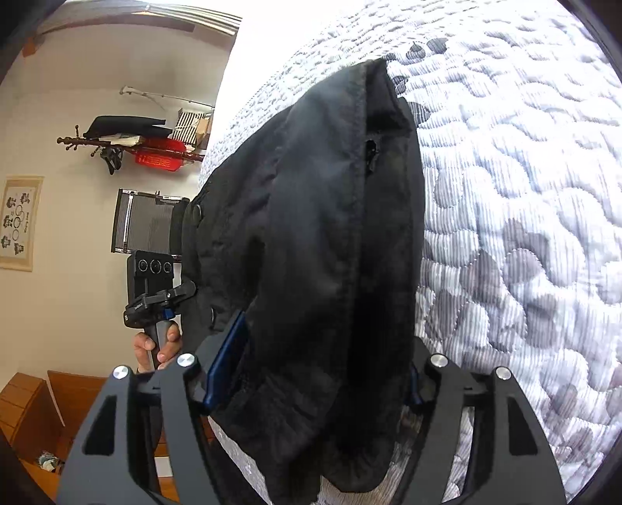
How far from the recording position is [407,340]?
8.2cm

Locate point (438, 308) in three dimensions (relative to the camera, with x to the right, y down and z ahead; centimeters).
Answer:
(6.0, 2.6, 10.1)

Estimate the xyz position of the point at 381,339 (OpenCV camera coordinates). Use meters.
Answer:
(0.028, 0.034, 0.089)

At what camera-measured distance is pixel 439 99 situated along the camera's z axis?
0.103m

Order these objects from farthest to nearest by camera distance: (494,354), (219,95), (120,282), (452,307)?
1. (120,282)
2. (219,95)
3. (452,307)
4. (494,354)

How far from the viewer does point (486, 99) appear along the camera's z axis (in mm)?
79

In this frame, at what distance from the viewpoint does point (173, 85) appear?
1598 millimetres

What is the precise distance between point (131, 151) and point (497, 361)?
7.637 ft

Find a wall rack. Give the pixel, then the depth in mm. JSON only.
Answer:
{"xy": [132, 144], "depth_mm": 1344}

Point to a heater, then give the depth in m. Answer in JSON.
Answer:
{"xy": [148, 225], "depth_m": 1.477}

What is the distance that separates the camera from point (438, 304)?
0.101m

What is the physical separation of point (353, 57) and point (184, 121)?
2.378m

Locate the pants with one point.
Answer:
(331, 214)

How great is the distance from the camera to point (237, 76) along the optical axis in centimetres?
49.9

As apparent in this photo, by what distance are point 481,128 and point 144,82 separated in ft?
8.783

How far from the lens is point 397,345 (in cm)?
8.5

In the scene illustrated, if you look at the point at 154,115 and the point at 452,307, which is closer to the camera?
the point at 452,307

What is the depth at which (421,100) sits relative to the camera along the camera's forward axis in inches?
4.45

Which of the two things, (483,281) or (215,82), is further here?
(215,82)

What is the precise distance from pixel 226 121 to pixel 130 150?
1.738 metres
